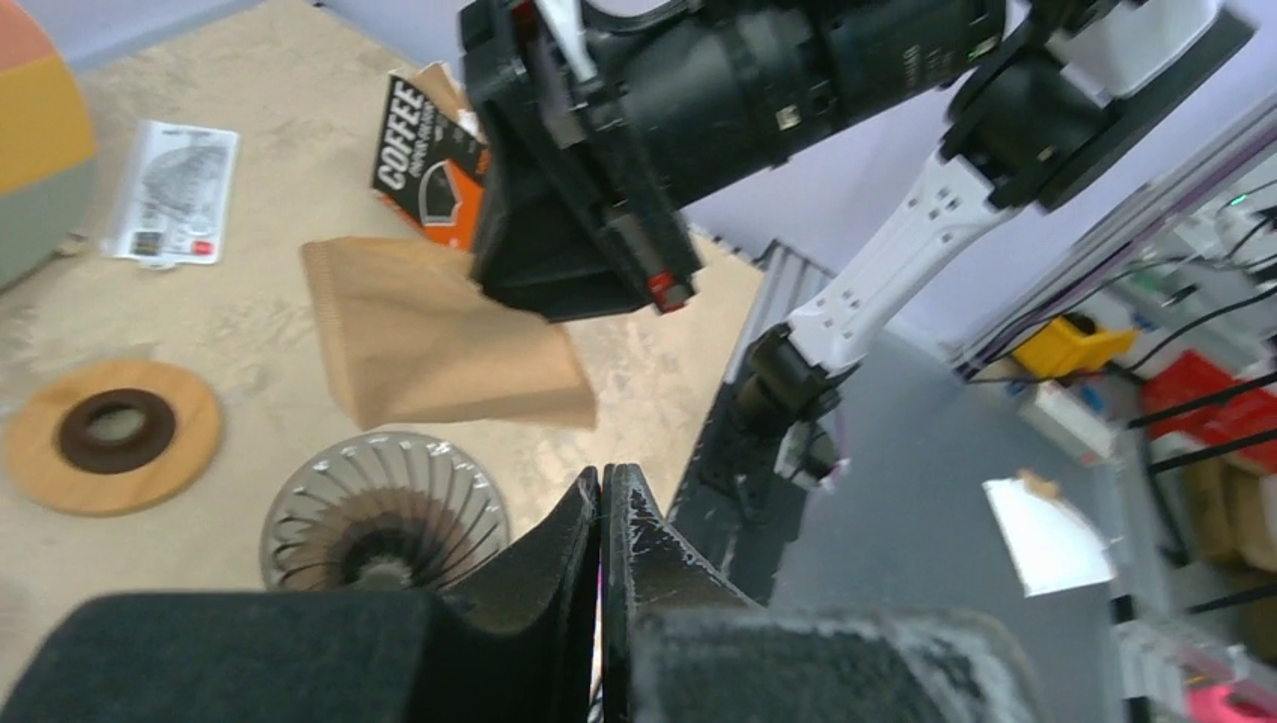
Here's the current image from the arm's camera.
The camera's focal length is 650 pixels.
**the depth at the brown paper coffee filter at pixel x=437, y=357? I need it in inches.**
Approximately 9.9 in

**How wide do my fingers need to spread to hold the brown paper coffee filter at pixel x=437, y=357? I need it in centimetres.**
Approximately 9.1 cm

